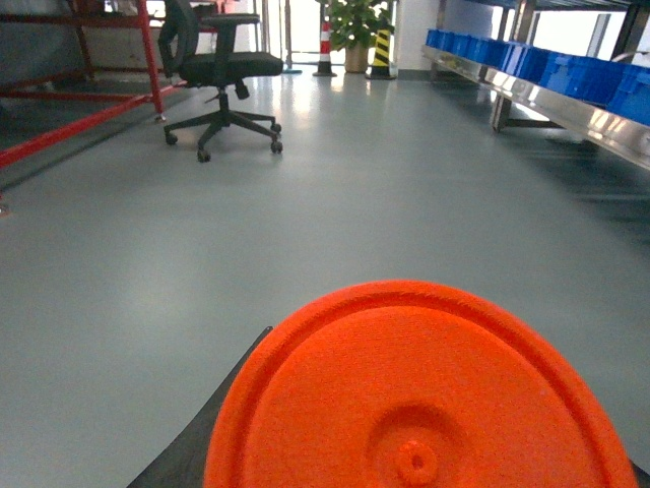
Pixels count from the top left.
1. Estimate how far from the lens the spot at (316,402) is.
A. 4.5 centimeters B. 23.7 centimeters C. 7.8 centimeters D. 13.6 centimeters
C.
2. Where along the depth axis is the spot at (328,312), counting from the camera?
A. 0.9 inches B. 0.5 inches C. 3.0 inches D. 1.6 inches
C.
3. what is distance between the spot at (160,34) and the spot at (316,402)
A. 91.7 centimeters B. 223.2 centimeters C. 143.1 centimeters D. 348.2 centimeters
B.
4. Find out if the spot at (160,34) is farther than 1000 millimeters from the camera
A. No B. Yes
B.
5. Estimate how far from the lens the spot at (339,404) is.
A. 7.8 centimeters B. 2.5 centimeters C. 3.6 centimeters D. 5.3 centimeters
A.
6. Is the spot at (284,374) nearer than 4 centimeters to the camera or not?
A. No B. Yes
A.
